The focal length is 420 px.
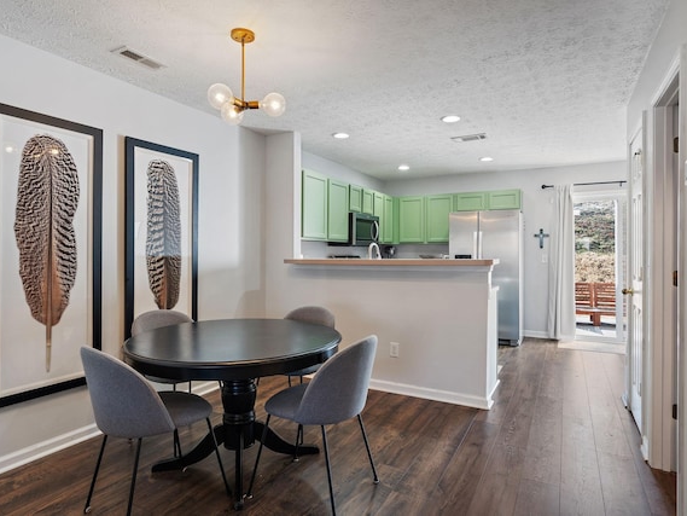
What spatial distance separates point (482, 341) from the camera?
3.23 meters

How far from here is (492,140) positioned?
4.40 meters

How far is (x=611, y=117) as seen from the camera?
12.0 ft

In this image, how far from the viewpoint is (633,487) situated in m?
2.11

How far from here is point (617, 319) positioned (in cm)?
536

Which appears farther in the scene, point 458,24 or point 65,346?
point 65,346

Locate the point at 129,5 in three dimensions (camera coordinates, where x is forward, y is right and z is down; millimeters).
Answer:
(2013, -1023, -1207)

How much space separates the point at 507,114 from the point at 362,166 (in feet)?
8.02

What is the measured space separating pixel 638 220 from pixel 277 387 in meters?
3.05

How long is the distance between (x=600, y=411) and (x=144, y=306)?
3.46 meters

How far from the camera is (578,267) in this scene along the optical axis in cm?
597

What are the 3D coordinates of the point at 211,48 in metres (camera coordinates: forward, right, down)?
(2.45, -0.77, -1.21)

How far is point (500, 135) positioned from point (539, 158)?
1.37 m

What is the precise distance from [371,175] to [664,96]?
14.9 ft

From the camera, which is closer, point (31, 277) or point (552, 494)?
point (552, 494)

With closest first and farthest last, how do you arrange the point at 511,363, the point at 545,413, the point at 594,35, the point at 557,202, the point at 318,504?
the point at 318,504
the point at 594,35
the point at 545,413
the point at 511,363
the point at 557,202

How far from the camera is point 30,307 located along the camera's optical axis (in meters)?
2.44

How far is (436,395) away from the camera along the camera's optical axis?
340cm

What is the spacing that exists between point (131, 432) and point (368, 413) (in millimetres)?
1767

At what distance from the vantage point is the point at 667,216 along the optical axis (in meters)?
2.26

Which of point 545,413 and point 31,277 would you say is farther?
point 545,413

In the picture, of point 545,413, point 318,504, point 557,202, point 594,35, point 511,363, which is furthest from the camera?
point 557,202

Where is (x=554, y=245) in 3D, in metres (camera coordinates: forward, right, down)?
(5.79, 2.89, -0.17)
